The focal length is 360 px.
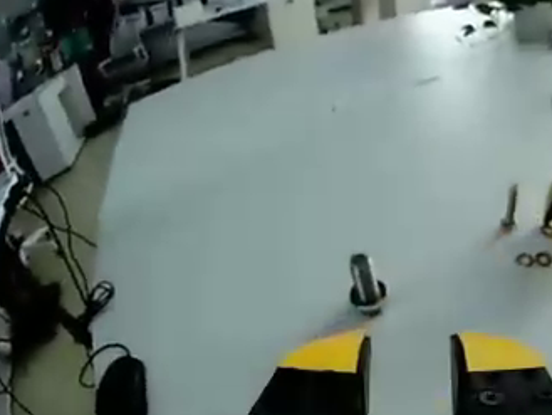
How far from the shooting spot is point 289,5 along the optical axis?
2.698m

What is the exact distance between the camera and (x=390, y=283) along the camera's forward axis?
339 mm

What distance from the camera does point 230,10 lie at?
2.655 meters

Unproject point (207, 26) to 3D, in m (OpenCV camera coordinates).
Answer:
(-1.204, -2.569, 4.769)

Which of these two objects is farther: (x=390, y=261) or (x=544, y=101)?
(x=544, y=101)

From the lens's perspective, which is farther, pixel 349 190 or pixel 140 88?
pixel 140 88

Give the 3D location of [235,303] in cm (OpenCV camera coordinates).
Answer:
(-4.9, 10.3, 38.2)

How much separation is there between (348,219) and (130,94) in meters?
4.406

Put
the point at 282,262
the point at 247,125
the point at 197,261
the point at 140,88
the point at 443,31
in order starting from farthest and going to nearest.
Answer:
1. the point at 140,88
2. the point at 443,31
3. the point at 247,125
4. the point at 197,261
5. the point at 282,262

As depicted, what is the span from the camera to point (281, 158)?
22.63 inches

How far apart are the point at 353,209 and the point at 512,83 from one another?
0.479 m

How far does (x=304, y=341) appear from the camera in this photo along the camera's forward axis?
0.323 m

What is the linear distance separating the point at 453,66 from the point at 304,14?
244.0cm

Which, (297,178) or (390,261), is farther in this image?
(297,178)

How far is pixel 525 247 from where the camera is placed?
12.04 inches

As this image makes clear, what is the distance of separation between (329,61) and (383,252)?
0.687 metres

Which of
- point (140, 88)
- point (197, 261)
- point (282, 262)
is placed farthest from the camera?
point (140, 88)

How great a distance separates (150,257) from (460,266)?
0.401 meters

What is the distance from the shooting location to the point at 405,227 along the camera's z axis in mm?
387

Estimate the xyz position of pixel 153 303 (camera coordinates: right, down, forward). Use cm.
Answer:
(-16.1, 11.7, 41.9)

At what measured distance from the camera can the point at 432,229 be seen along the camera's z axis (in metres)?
0.371

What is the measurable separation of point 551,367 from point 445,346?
0.320 feet

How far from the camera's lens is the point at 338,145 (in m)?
0.557
